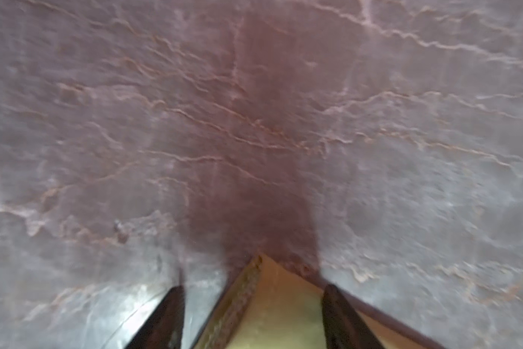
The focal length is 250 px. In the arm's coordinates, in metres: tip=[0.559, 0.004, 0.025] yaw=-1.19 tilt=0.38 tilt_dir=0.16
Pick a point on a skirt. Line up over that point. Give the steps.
Skirt: at (278, 322)
Where the gripper would land: (253, 297)
Gap right in the image ≈ 0.009 m
Gap up in the image ≈ -0.009 m
Image right, in the arm's axes = (cos(yaw), sin(yaw)) = (cos(-1.19), sin(-1.19)) = (0.372, -0.928)
Image up, in the arm's axes = (-sin(yaw), cos(yaw)) = (0.928, 0.372)
Move = gap right * image right + gap up * image up = 0.009 * (0.372, -0.928) + (-0.009) * (0.928, 0.372) = (-0.005, -0.012) m
Goal = tip + move = (0.559, 0.004) + (-0.005, -0.012) = (0.554, -0.008) m
Length of the move = sqrt((-0.005)^2 + (-0.012)^2) = 0.013 m
Lined up to begin with (within 0.02 m)? 0.013 < 0.02, so yes
